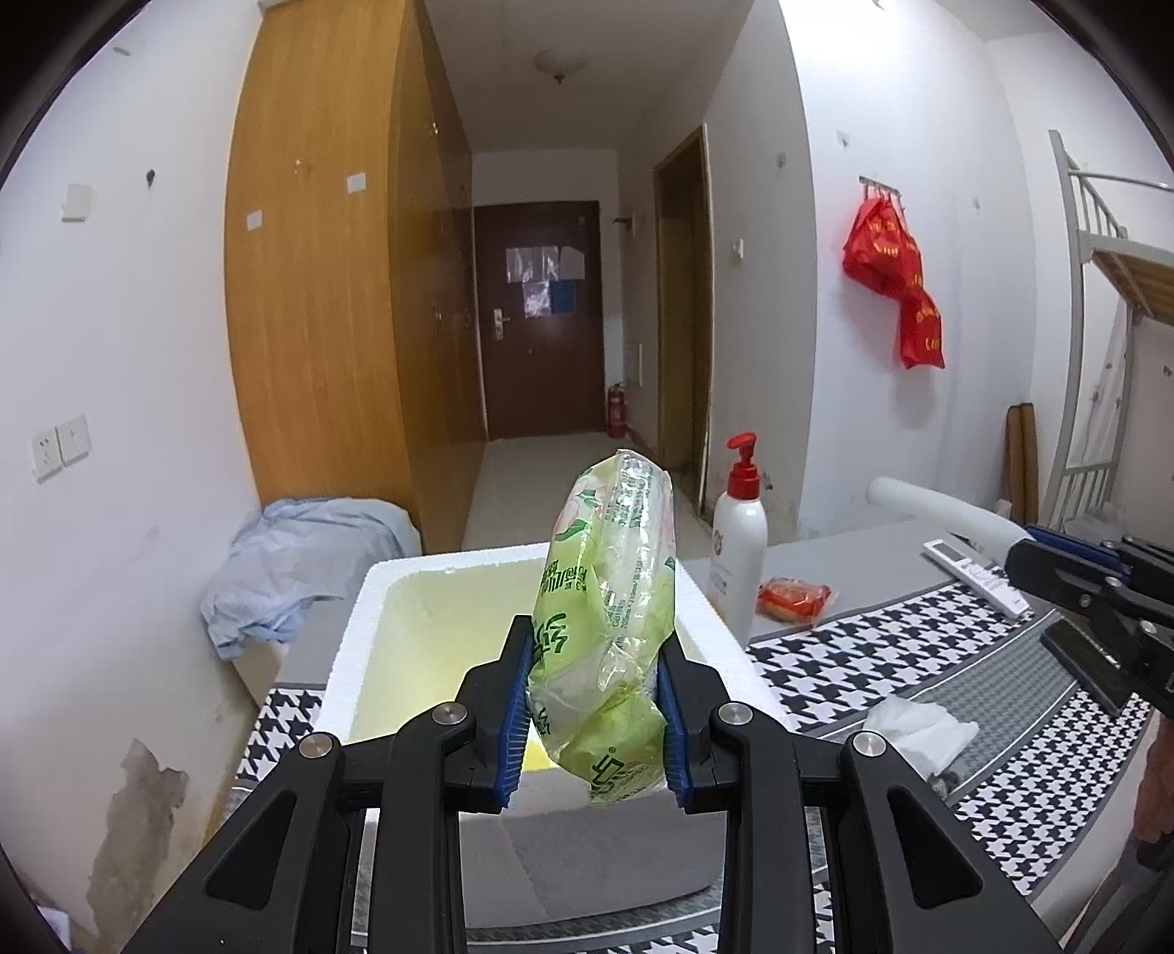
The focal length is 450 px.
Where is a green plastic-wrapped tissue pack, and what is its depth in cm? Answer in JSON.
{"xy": [604, 623], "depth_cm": 9.6}
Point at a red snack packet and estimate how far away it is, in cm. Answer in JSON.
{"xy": [793, 599], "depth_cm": 42.8}
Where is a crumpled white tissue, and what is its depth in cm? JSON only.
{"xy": [917, 726], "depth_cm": 23.1}
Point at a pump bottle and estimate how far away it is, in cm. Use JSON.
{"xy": [740, 542], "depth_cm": 35.3}
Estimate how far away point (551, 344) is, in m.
3.59
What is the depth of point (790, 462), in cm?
147.3
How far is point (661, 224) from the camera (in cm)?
231.8
